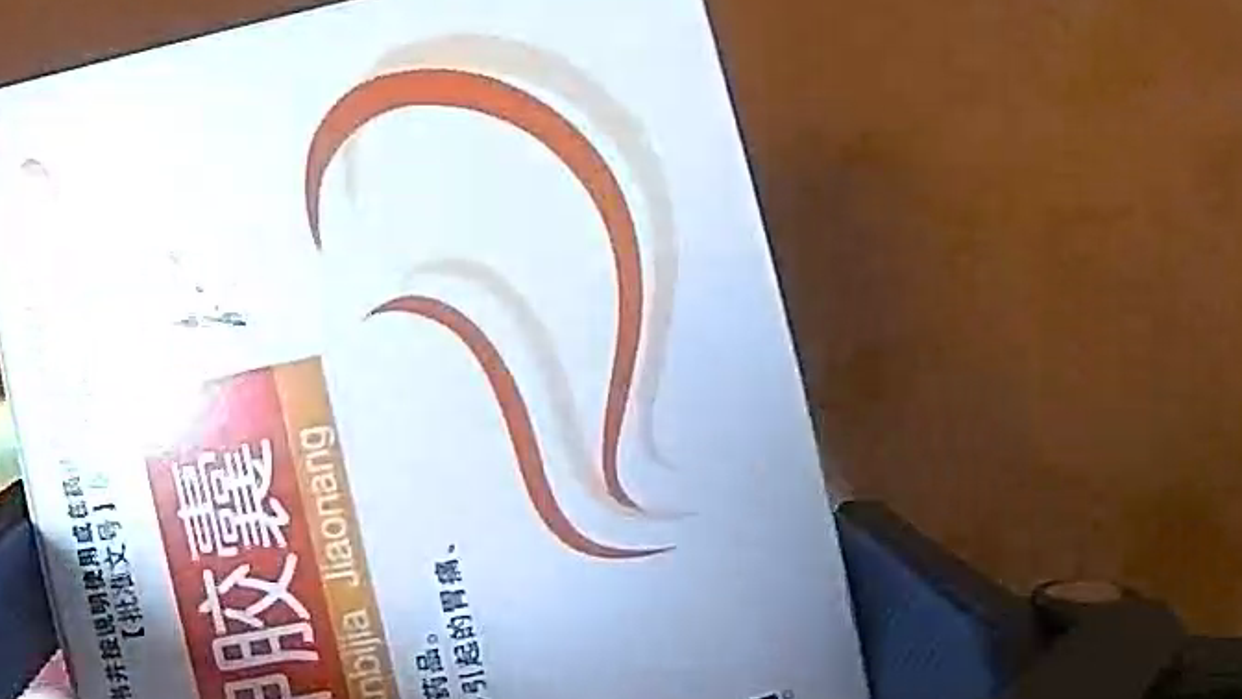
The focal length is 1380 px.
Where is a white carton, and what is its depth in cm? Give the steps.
Pixel: (401, 361)
Edges: (50, 578), (803, 397)
Apparent span = √((803 − 50)² + (578 − 397)²) = 774 px
Actual span ≈ 6.6 cm
Distance = focal length × actual span / apparent span = 1380 × 6.6 / 774 = 11.8 cm
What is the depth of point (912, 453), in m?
0.223
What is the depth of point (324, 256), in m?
0.116
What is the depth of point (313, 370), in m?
0.114
